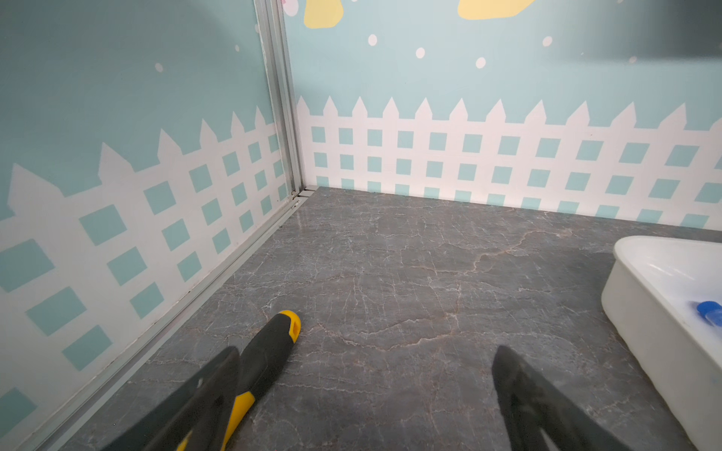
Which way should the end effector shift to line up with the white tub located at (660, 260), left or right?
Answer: My answer: right.
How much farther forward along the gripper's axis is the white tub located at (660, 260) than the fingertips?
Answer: It's 134 mm.
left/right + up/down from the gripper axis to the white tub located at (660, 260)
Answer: The gripper should go 283 mm right and 53 mm down.
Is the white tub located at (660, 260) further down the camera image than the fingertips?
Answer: No.
